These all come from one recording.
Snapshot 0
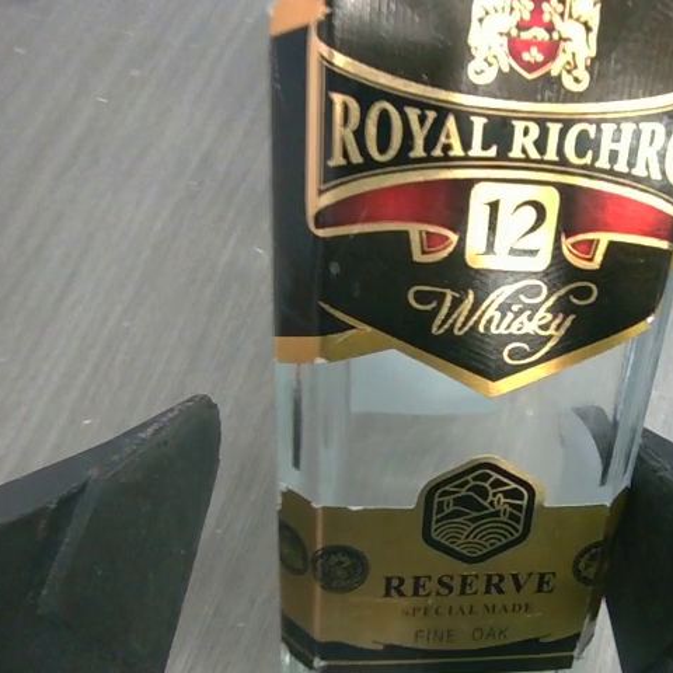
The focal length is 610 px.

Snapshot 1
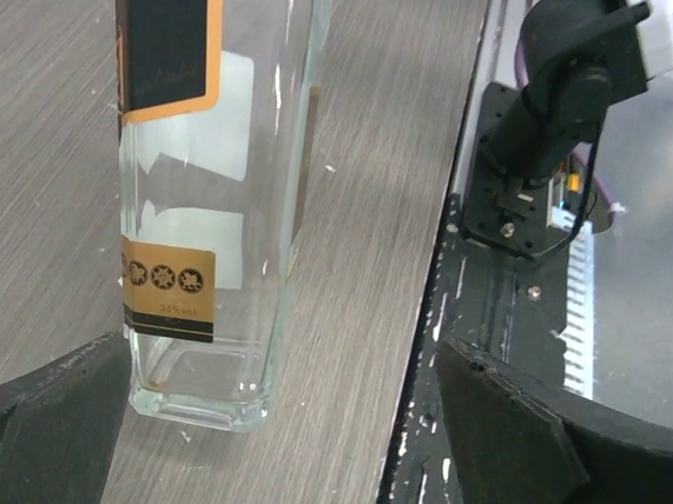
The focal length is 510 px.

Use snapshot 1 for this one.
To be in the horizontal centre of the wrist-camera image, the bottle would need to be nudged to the right.
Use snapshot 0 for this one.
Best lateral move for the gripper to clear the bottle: left.
